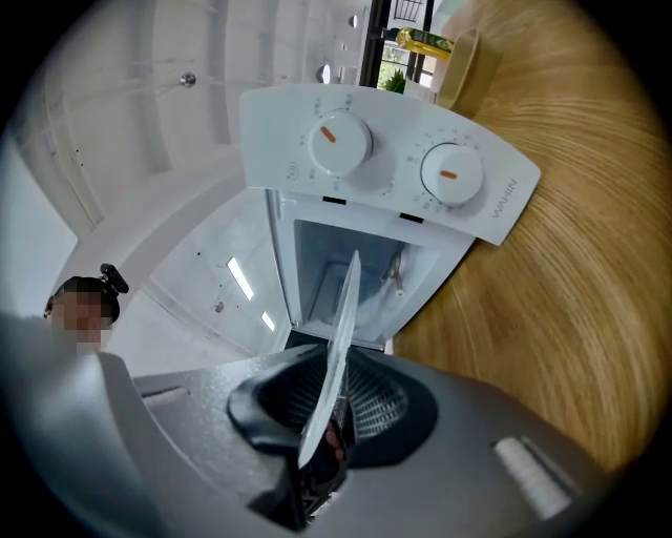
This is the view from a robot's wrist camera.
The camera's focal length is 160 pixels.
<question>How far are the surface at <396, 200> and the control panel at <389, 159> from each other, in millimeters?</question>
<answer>approx. 30 mm</answer>
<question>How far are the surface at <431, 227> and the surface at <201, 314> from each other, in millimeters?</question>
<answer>approx. 3734 mm</answer>
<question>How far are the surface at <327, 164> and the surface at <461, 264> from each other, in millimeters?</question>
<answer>approx. 202 mm</answer>
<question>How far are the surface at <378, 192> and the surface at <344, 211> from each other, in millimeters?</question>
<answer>approx. 52 mm</answer>
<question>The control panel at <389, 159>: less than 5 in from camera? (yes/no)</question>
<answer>yes</answer>
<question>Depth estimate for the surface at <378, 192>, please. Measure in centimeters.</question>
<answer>approx. 10.7 cm</answer>
